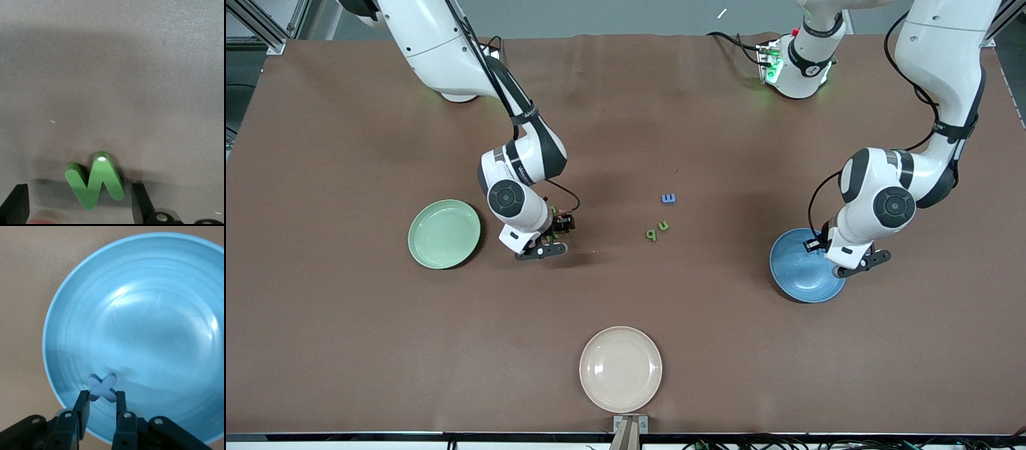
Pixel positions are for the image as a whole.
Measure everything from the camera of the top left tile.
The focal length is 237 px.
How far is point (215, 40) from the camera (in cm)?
12.7
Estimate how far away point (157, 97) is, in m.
0.138
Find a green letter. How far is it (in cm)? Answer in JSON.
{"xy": [95, 180], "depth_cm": 14.8}
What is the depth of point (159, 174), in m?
0.151
